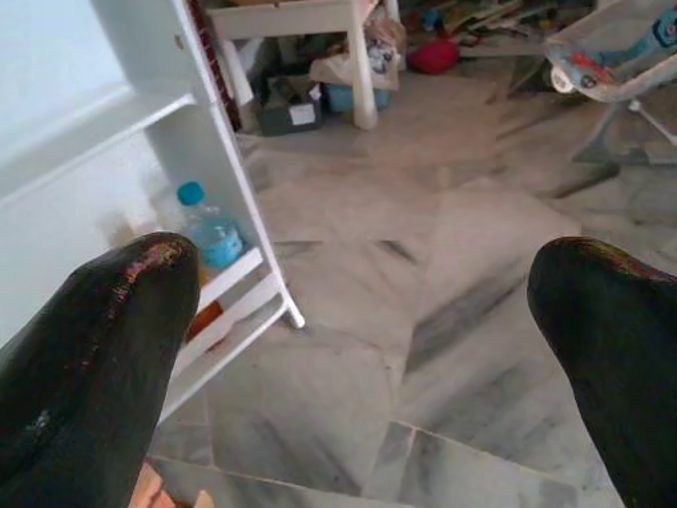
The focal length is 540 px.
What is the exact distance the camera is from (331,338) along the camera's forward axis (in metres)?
1.06

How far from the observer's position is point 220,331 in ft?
2.27

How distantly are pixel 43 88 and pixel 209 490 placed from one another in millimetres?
651

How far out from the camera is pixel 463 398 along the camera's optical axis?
925 mm

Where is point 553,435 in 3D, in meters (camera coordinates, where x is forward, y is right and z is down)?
(0.858, 0.335, 0.283)

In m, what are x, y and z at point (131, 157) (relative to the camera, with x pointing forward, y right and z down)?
(0.604, -0.233, -0.108)

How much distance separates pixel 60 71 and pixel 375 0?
1262 millimetres

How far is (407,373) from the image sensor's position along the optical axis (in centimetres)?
97.5

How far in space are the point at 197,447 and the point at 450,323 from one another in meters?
0.50

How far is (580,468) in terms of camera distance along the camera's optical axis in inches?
32.29

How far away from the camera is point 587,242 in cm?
9.1

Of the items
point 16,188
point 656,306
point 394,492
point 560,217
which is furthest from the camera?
point 560,217

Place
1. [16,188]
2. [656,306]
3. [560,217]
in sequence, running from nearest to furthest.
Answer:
[656,306], [16,188], [560,217]

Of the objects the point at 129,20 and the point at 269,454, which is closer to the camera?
the point at 129,20

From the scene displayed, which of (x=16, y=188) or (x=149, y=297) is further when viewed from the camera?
(x=16, y=188)

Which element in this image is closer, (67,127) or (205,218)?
(67,127)

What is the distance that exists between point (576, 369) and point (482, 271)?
3.503 feet

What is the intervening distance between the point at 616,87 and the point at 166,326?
1.36m

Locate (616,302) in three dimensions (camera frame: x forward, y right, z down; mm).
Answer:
(80, 41, 7)

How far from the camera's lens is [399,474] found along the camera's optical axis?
0.86 metres

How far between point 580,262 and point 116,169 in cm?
59.1

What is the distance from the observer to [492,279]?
3.628 feet

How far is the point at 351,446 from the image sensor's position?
0.90 m
